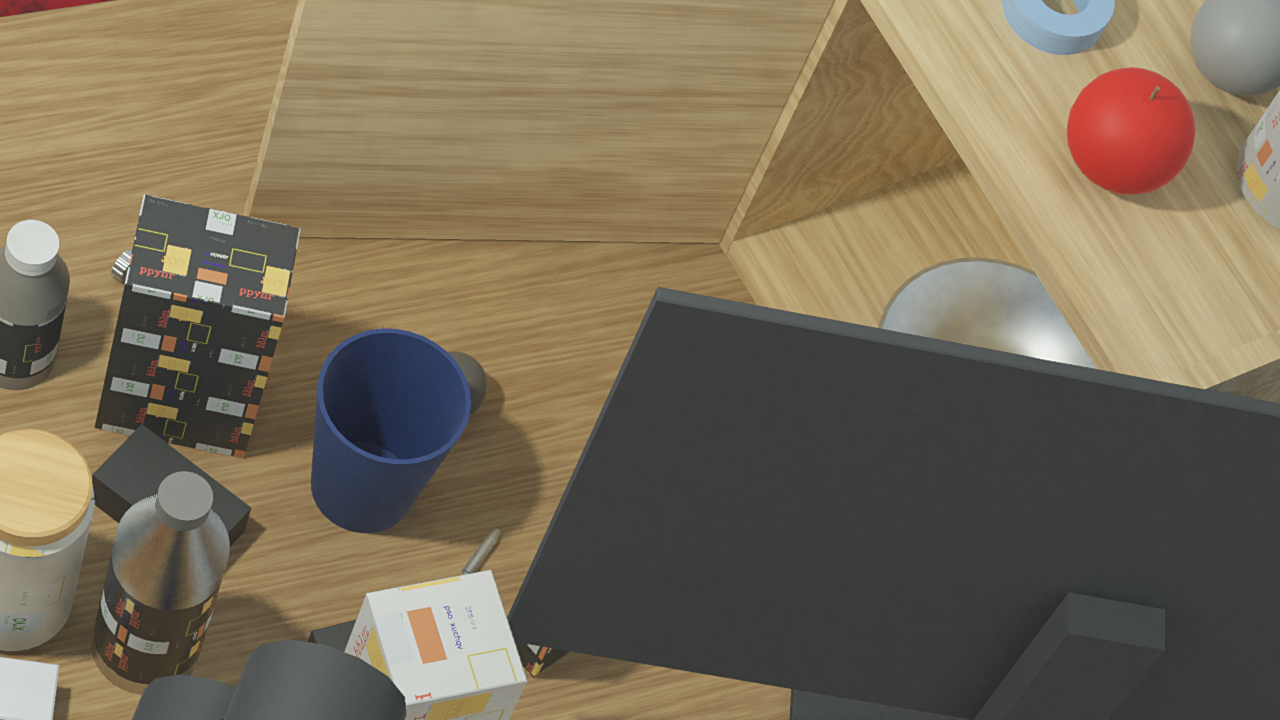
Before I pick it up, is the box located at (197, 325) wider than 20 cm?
nope
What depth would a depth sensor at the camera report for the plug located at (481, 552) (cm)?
219
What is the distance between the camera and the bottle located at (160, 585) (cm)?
198
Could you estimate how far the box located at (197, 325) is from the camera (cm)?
206
